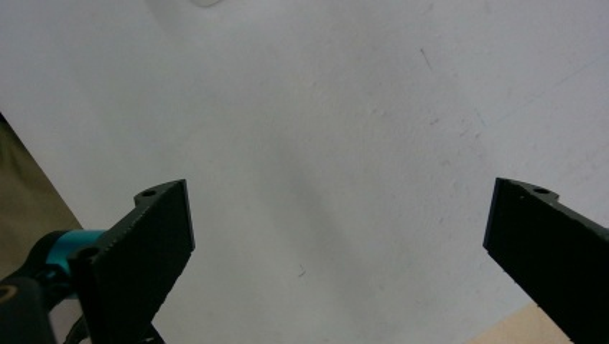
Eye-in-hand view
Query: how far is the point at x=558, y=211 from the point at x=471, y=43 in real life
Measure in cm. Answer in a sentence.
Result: It comes to 15.9 cm.
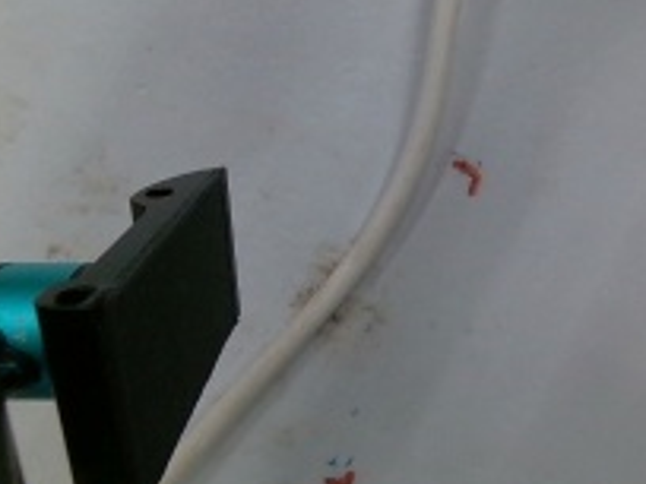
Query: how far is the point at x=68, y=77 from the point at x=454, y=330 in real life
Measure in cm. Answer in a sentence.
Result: It comes to 13.2 cm.
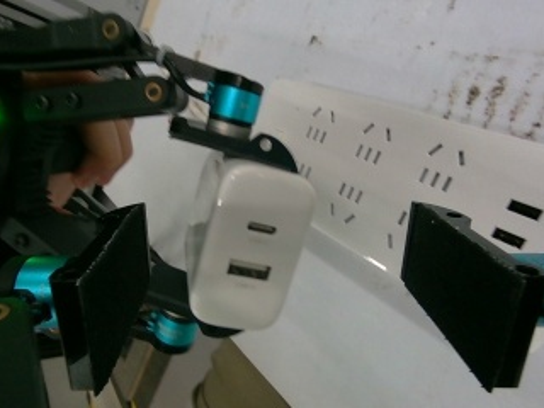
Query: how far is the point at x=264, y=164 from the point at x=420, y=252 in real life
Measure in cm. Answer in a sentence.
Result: It comes to 5.7 cm.
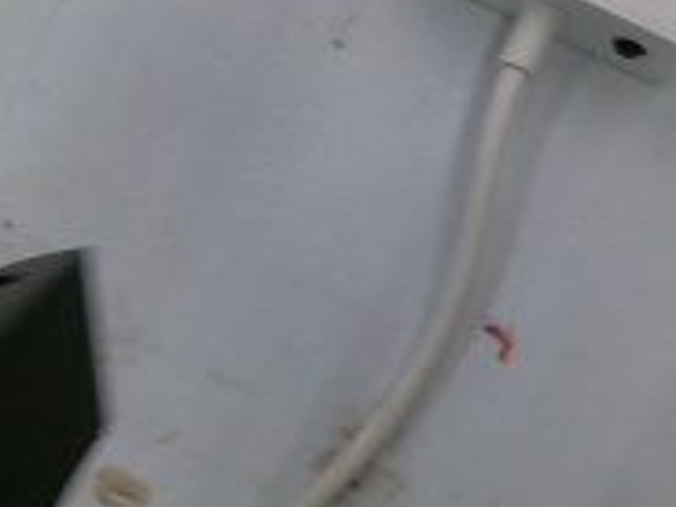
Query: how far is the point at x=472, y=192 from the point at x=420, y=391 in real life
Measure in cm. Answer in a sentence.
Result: It comes to 5.5 cm.
